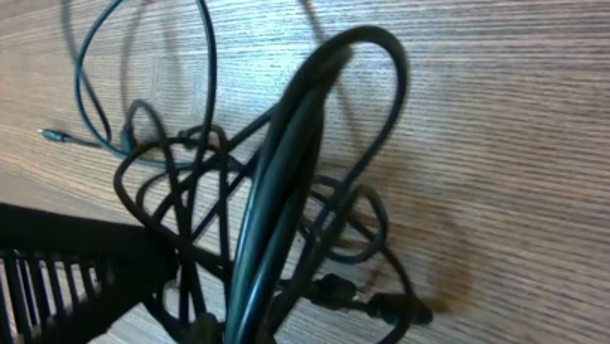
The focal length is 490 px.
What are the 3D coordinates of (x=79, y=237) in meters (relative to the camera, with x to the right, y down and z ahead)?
(-0.066, 0.019, 0.134)

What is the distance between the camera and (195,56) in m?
0.262

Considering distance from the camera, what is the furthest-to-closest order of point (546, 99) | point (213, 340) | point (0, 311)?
point (546, 99)
point (0, 311)
point (213, 340)

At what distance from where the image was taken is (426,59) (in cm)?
19.7

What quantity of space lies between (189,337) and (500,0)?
0.531 feet

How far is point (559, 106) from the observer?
0.174 m

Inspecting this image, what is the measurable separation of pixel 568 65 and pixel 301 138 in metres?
0.132

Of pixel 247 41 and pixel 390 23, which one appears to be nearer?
pixel 390 23

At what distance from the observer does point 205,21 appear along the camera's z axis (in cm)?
25.6

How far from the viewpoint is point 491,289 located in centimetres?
18.8

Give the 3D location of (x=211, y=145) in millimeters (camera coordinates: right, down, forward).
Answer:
(-51, -14, 257)

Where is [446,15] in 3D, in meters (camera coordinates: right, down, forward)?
(0.053, -0.060, 0.192)

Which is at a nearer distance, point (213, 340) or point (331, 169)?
point (213, 340)

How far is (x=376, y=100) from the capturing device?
208mm

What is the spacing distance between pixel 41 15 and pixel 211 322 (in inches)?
14.12

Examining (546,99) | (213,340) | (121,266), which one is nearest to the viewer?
(213,340)

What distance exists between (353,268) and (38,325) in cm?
13.2

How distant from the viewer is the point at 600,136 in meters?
0.169

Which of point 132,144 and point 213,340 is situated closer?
point 213,340

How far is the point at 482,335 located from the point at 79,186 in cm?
26.6

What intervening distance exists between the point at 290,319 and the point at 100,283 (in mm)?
116

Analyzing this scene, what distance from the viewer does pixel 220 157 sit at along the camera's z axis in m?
0.255

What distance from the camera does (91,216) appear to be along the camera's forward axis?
0.319m
